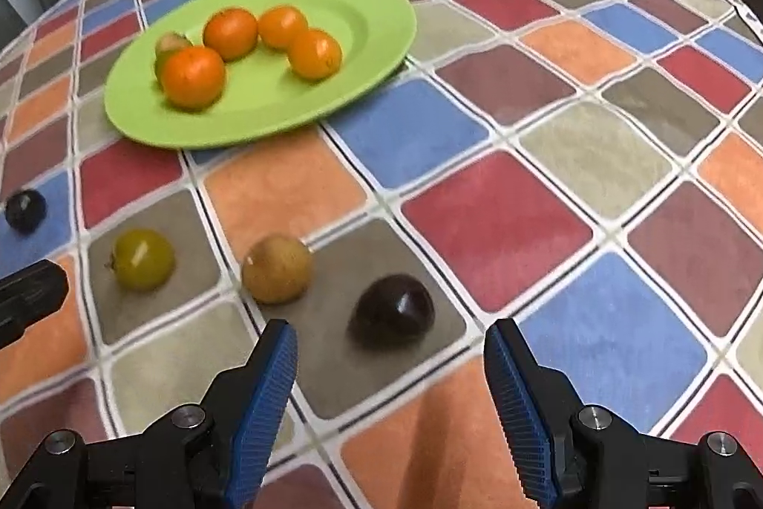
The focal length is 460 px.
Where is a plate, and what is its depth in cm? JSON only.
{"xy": [365, 14], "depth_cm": 30.3}
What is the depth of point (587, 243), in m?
0.190
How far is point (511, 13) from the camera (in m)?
0.322
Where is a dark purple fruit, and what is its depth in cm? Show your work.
Location: (393, 312)
Endpoints: (354, 309), (434, 309)
Size in pixels = 434 - 354 = 80 px
Physical size ≈ 2.9 cm
Depth = focal length · physical size / size in pixels = 460 · 2.9 / 80 = 16.7 cm
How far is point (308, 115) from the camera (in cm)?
22.1
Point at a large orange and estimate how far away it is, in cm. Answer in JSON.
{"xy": [191, 74], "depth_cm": 23.7}
